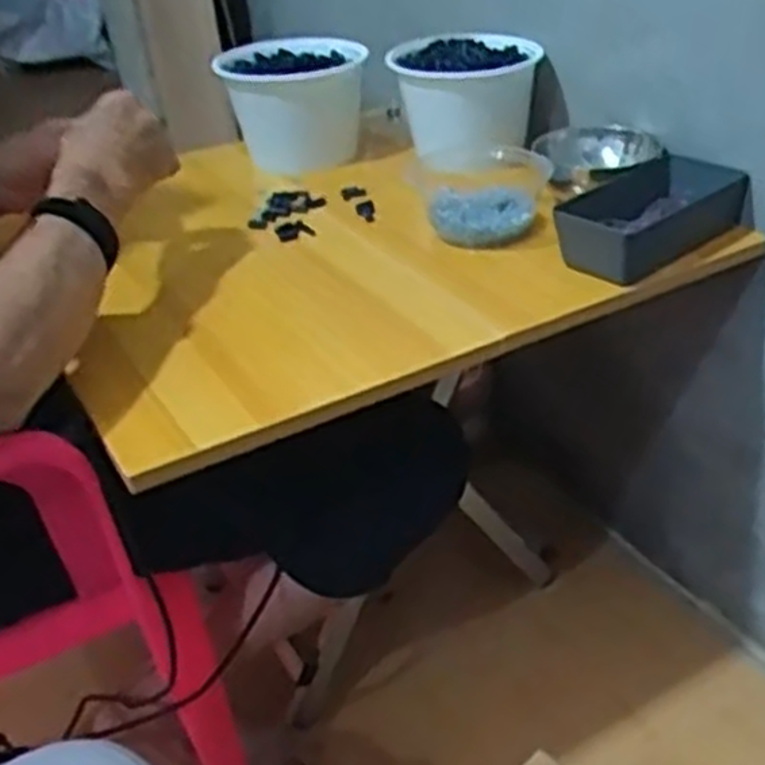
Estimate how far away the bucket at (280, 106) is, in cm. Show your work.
Endpoints: (211, 62), (366, 62)
Actual size: about 17.5 cm
Size in pixels = 366 - 211 = 155 px
Focal length: about 1010 px
Distance = focal length * actual size / size in pixels = 1010 * 17.5 / 155 = 114.0 cm
